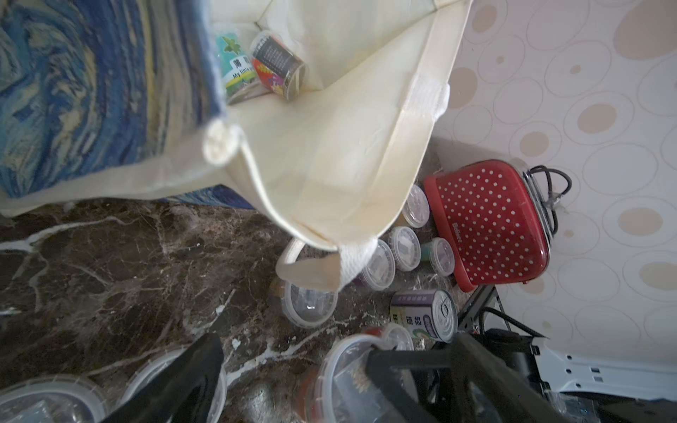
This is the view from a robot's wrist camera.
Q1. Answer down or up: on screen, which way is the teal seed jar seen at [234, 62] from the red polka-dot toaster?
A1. up

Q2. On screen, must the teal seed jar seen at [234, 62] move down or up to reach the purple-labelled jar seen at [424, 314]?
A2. down

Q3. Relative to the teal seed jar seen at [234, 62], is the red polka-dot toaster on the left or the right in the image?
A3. right

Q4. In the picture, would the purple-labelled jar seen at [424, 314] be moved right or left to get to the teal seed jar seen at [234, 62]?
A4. left

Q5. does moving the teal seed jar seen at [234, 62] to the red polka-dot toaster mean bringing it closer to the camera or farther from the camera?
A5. farther

